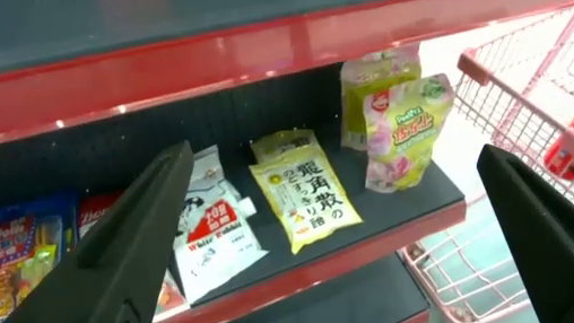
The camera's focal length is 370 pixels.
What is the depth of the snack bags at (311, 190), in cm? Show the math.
Actual size ≈ 13.0 cm
Opposite edges: (272, 210), (336, 178)
Apparent size = √((336 - 272)² + (210 - 178)²) = 72 px
Depth = focal length × actual size / apparent size = 370 × 13.0 / 72 = 66.8 cm
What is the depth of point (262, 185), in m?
0.665
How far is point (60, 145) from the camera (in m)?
0.591
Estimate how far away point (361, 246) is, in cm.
62.8
